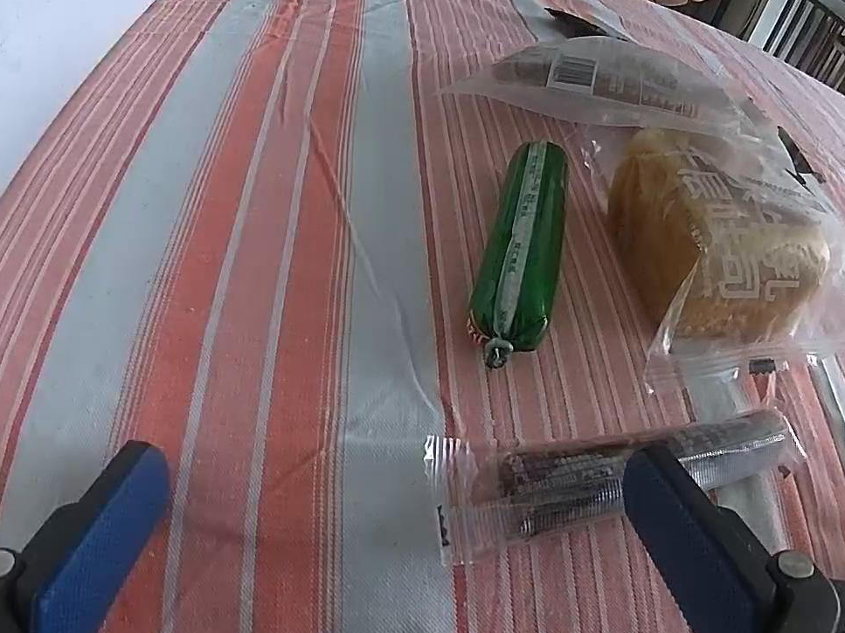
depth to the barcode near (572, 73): 20.1 cm.
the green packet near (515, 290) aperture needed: 2.3 cm.
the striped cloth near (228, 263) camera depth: 15.6 cm.
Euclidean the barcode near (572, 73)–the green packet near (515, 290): 11.0 cm.
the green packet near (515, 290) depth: 15.0 cm.
